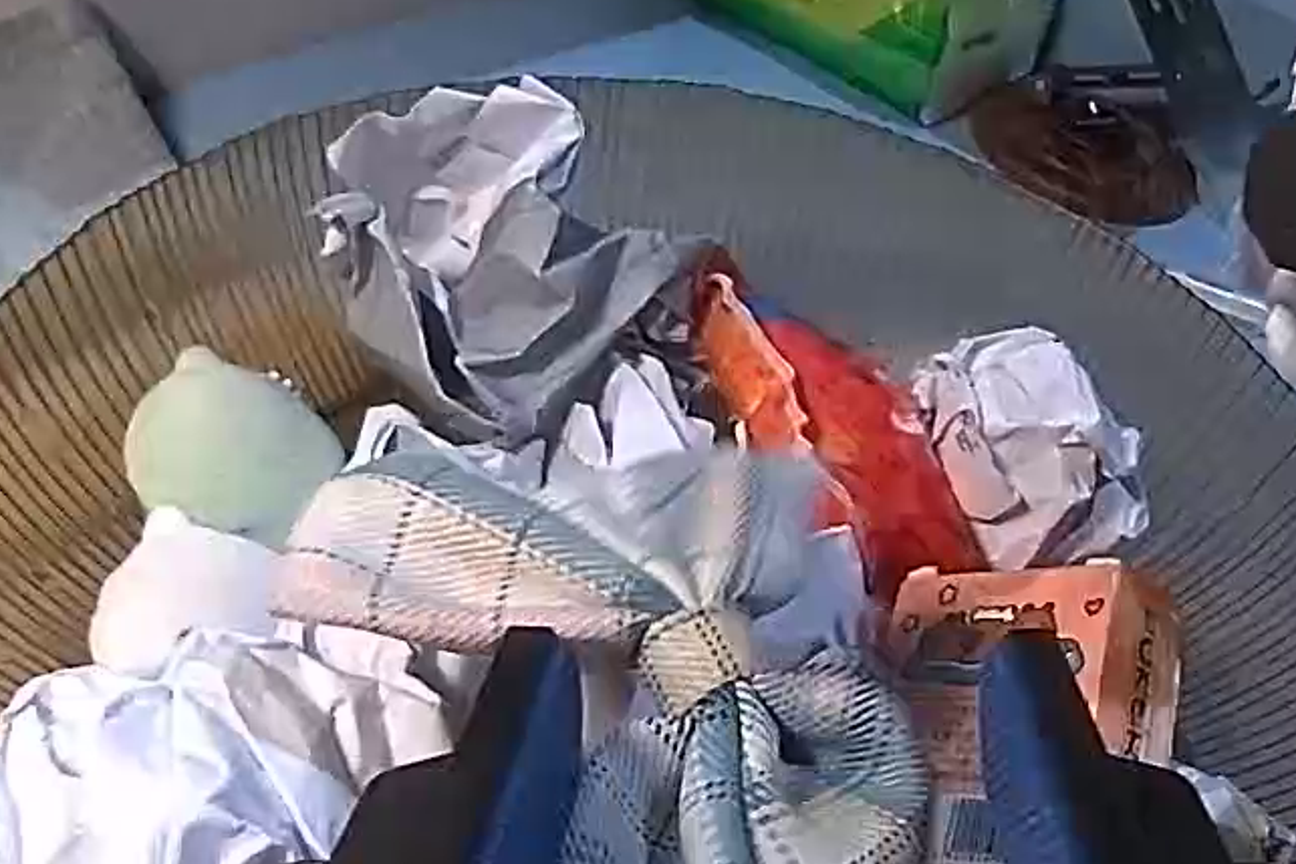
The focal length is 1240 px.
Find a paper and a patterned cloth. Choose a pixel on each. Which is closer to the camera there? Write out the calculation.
Paper: at (1045, 476), depth ≈ 24.1 cm
Patterned cloth: at (754, 812), depth ≈ 12.8 cm
Comparison: 12.8 < 24.1
Answer: patterned cloth
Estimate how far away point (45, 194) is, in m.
0.321
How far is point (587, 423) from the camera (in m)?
0.235
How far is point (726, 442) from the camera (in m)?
0.239
